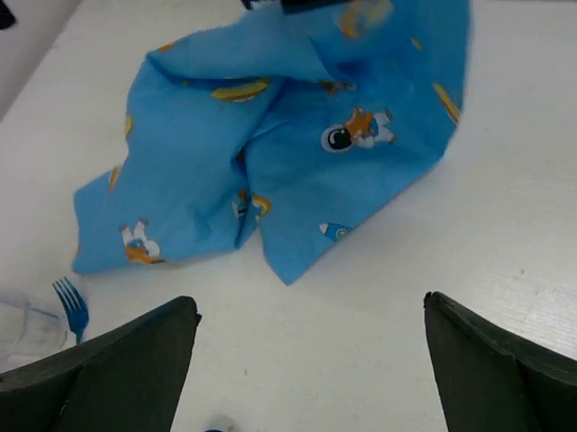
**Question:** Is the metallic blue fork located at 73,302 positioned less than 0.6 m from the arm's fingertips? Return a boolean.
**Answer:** True

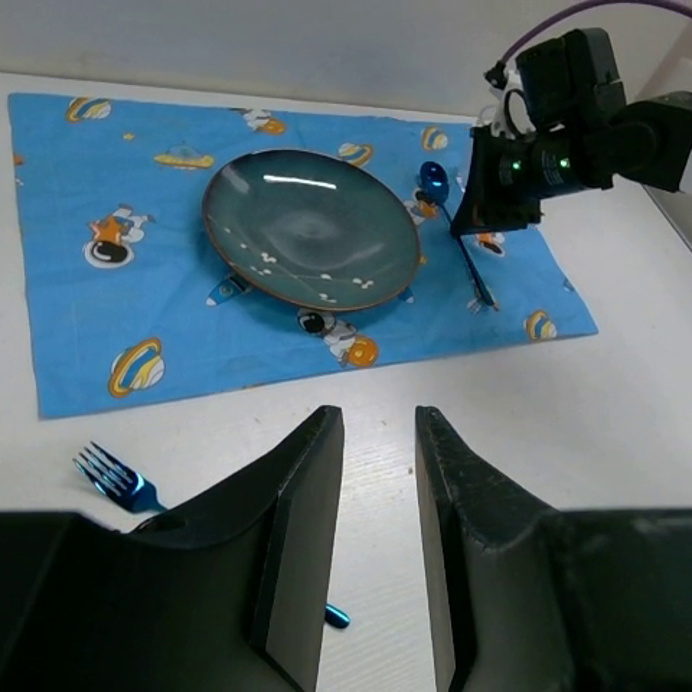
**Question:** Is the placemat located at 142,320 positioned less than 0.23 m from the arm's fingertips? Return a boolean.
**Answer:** False

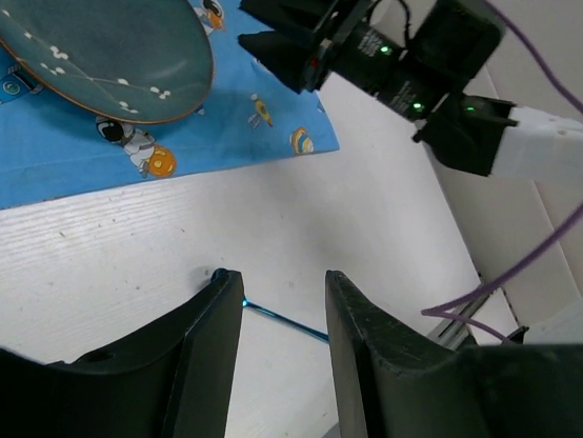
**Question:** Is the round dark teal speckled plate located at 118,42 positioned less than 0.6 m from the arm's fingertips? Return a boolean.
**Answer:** True

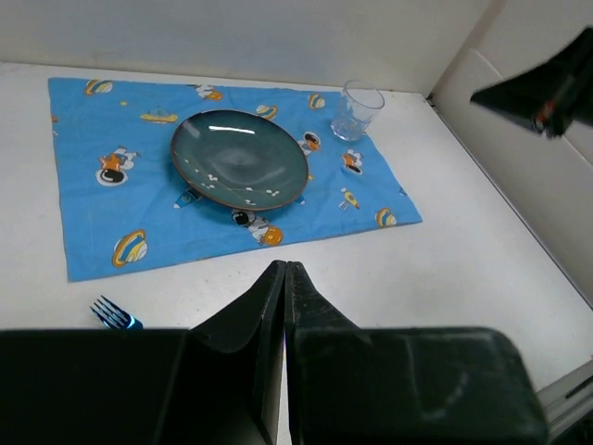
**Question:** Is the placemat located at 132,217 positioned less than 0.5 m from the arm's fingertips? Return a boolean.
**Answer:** True

